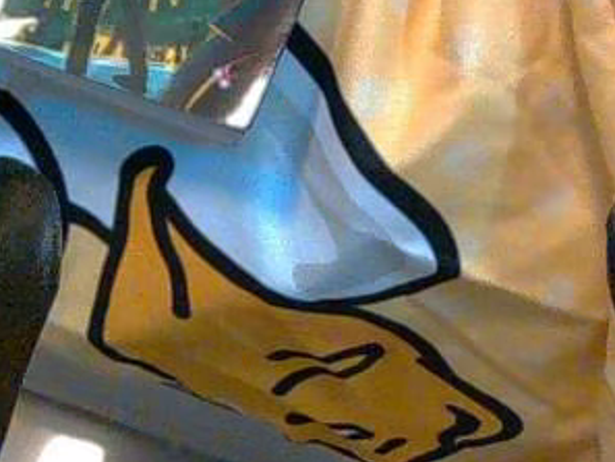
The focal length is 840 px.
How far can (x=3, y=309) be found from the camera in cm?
8.3

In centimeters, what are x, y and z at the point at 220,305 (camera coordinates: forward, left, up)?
(23.9, 2.5, -2.1)

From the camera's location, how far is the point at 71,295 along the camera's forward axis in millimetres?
265

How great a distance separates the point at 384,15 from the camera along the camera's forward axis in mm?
193

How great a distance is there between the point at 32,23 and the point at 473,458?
199 mm

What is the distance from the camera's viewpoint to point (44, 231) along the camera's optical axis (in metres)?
0.099

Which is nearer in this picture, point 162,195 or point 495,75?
point 495,75

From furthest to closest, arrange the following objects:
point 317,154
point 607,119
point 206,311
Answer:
point 206,311, point 317,154, point 607,119

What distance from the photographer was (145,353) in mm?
271

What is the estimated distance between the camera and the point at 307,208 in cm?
21.6

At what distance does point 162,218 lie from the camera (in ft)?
0.764

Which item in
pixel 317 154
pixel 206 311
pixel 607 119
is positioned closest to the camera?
pixel 607 119

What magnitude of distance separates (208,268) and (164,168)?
30mm

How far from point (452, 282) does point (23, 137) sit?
124mm

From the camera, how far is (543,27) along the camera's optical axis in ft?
0.611

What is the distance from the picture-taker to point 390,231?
210 mm

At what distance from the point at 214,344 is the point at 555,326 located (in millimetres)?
101

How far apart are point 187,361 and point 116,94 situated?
108 mm

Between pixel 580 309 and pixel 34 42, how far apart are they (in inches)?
5.93

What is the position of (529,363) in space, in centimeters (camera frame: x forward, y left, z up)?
(23.6, -6.1, -3.6)

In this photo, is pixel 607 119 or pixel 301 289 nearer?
pixel 607 119

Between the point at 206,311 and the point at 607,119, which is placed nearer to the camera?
the point at 607,119

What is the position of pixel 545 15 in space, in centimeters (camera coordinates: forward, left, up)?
(18.6, -5.4, 4.9)
